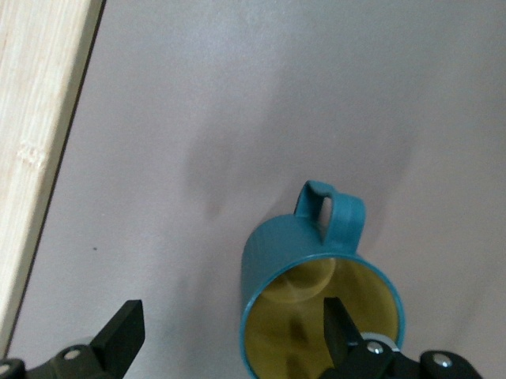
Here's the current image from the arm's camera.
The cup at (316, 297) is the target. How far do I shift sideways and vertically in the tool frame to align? The sideways and vertical offset from the gripper's axis to the cup at (316, 297) is 2.2 inches to the right and 0.9 inches down.
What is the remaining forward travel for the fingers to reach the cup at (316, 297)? Ignoring sideways offset, the cup at (316, 297) is ahead of the fingertips along the tool axis by 2.1 inches.
